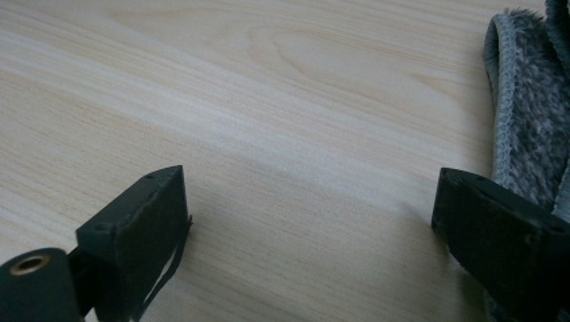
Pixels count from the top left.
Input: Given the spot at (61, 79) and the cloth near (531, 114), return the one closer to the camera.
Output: cloth near (531, 114)
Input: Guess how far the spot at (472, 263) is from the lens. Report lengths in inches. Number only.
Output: 2.9
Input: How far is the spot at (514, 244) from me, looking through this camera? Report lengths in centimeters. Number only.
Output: 6.0
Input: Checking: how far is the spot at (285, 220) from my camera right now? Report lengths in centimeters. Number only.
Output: 10.3
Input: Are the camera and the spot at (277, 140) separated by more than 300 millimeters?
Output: no
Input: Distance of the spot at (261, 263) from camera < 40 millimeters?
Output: no
